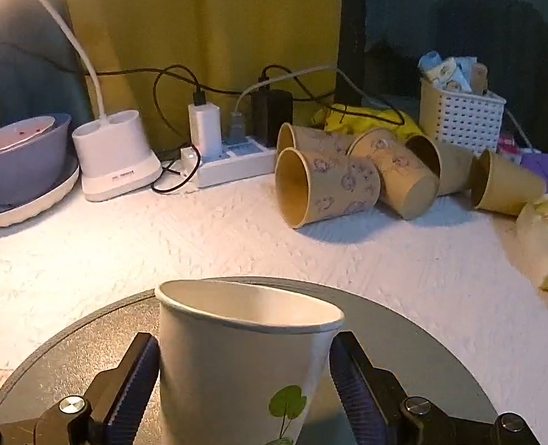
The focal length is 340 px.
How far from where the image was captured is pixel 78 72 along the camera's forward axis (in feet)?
1.149

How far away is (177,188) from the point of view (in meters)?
0.370

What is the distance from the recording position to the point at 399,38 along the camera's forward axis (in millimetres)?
499

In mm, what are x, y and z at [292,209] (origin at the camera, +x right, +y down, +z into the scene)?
(18, -12, 330)

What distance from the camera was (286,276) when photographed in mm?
263

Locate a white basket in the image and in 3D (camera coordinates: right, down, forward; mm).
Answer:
(460, 115), at (233, -135, 365)

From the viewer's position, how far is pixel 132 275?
0.260 m

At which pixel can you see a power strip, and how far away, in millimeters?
[232,162], 392 millimeters

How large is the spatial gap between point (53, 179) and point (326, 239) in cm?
32.7

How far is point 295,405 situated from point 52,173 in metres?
0.388

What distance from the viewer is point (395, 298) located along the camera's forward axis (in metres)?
0.240

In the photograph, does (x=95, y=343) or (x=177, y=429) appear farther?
(x=95, y=343)

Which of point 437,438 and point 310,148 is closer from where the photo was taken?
point 437,438

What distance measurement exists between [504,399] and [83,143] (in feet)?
1.580

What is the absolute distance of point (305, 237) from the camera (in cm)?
30.8

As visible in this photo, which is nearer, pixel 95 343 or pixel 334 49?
pixel 95 343

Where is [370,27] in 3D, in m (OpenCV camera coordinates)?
(0.162, -0.318, 0.479)

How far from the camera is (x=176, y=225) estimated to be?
1.058ft

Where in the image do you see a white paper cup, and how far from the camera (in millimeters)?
(243,396), 92 millimeters

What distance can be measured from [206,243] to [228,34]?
0.840 ft
